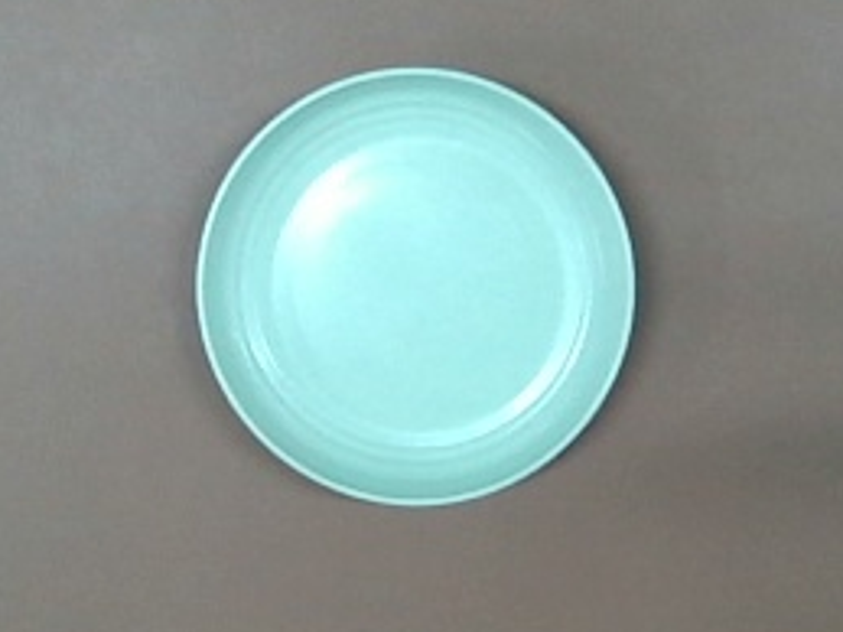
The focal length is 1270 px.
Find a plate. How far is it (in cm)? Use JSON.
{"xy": [414, 294], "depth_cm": 59.7}
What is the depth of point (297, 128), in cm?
57.6
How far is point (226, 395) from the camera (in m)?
0.61
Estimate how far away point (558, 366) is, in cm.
59.5
